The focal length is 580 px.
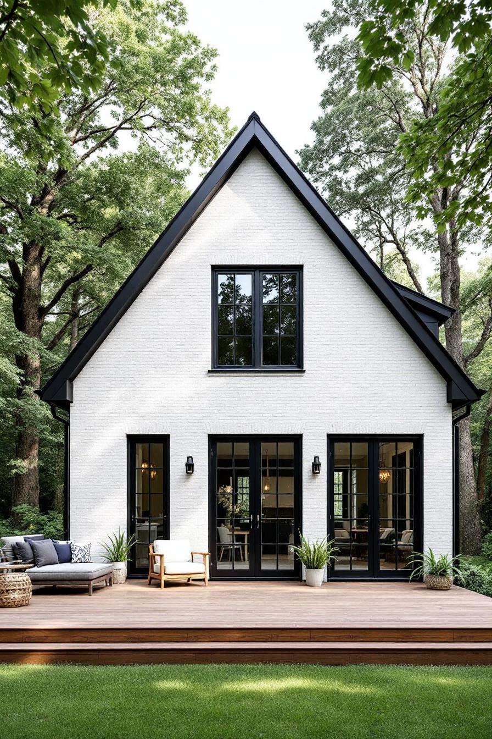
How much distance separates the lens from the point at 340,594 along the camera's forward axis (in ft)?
27.2

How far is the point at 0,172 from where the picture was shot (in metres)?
12.8

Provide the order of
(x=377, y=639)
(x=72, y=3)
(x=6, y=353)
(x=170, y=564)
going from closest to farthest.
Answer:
(x=72, y=3), (x=377, y=639), (x=170, y=564), (x=6, y=353)

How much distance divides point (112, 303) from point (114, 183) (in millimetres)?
7409

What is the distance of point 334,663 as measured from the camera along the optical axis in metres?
5.99

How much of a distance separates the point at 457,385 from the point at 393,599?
11.4 feet

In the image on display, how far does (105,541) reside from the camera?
942 centimetres

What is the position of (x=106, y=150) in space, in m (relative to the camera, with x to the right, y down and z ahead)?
(-4.08, -6.41, 16.98)

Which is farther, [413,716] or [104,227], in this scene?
[104,227]

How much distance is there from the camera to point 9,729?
4.42m

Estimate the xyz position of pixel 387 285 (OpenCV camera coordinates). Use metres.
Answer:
(2.30, -1.37, 9.44)

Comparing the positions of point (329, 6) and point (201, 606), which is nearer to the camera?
point (201, 606)

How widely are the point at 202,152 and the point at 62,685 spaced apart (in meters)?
14.9

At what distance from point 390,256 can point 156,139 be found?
33.9 feet

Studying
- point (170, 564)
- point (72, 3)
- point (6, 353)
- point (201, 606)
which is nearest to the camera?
point (72, 3)

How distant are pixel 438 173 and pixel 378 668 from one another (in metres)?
5.16

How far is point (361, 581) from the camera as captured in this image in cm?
934

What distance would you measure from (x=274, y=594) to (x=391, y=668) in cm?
262

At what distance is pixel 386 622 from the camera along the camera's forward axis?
644 centimetres

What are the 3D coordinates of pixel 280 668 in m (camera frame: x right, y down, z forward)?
(0.34, 2.97, 5.77)

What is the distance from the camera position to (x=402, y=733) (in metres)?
4.36

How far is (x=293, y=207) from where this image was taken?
9.74 meters

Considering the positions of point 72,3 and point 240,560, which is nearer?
point 72,3
